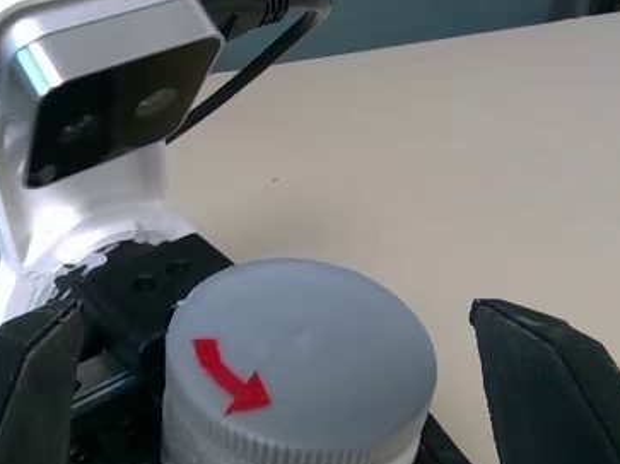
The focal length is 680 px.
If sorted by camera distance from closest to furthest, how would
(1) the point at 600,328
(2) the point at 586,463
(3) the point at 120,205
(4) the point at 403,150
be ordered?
(2) the point at 586,463 < (3) the point at 120,205 < (1) the point at 600,328 < (4) the point at 403,150

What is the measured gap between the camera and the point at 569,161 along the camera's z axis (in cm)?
52.8

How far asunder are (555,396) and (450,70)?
0.619 meters

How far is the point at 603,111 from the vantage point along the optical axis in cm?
59.4

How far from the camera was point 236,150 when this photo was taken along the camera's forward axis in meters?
0.561

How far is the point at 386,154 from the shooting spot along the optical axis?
0.548 m

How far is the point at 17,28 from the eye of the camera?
5.12 inches

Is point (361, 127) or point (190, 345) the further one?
point (361, 127)

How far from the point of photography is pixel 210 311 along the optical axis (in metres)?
0.131

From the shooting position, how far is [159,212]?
0.194m

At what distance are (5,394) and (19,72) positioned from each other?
74 millimetres

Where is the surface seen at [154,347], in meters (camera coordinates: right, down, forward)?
(-0.036, 0.027, 0.152)

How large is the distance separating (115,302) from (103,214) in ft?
0.106

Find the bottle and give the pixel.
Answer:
(289, 439)

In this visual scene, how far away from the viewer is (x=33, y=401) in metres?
0.089

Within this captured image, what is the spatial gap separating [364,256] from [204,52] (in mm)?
299

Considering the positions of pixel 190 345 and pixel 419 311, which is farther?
pixel 419 311

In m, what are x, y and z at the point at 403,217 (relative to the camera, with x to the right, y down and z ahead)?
(0.062, -0.009, 0.472)
